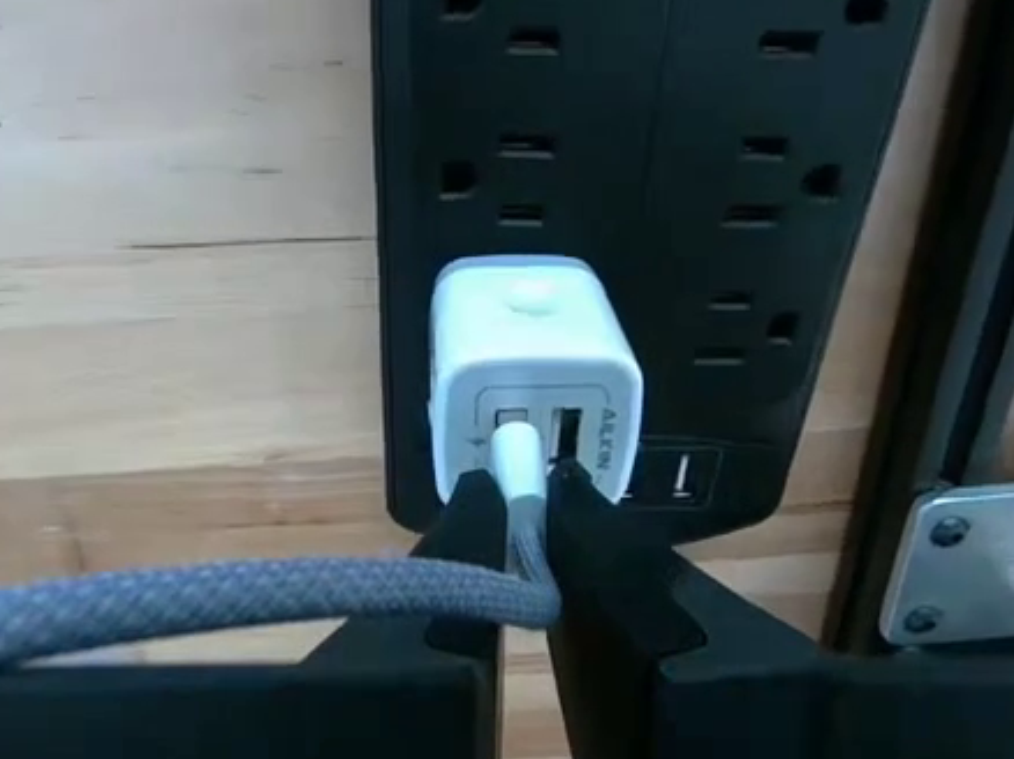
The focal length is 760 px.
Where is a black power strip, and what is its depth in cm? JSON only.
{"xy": [635, 109], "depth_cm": 13.7}
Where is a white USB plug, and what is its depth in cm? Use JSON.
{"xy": [533, 355], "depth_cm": 12.1}
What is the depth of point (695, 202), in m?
0.15
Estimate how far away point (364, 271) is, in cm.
18.7
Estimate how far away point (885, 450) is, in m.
0.21
